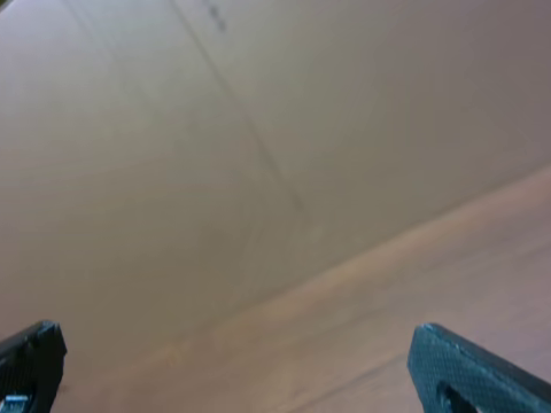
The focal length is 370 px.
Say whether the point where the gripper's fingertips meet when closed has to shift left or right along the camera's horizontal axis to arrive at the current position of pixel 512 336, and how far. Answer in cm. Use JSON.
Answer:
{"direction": "right", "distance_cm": 29.0}

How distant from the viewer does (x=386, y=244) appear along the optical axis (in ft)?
2.435

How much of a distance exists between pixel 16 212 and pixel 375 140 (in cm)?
73.9

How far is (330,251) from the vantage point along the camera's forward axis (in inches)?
29.94

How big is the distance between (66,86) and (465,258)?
73.3 centimetres

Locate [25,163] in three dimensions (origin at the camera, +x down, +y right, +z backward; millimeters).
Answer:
(-86, -498, -691)

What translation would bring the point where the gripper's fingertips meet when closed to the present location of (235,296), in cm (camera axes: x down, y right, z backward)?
(16.3, -7.8, -71.9)

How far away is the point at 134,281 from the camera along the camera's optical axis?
80.4 centimetres

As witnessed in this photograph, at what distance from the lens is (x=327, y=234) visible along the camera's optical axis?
0.745 metres

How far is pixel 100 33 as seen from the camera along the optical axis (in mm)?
595

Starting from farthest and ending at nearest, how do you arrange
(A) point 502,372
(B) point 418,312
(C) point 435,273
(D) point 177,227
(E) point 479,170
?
(D) point 177,227
(E) point 479,170
(C) point 435,273
(B) point 418,312
(A) point 502,372

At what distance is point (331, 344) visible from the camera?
613 mm

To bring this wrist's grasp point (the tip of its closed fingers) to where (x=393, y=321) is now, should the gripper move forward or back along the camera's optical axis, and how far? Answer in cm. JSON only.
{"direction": "forward", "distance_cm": 49.1}

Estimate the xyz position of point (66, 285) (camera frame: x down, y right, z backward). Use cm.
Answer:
(18.2, -48.5, -81.4)

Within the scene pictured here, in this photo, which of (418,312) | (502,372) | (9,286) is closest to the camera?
(502,372)

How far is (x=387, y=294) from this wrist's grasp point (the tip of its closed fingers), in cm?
58.8

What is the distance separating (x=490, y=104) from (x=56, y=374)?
708 mm

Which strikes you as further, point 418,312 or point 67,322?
point 67,322

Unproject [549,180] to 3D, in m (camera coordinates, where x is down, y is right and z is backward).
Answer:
(-0.042, 0.440, -0.648)

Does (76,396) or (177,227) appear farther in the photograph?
(76,396)

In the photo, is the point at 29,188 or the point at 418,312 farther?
the point at 29,188

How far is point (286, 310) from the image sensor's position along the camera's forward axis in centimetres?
74.9

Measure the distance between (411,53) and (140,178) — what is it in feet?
1.705

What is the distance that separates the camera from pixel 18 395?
0.074 metres

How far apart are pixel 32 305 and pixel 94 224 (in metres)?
0.310

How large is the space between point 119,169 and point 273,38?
371mm

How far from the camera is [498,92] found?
24.62 inches
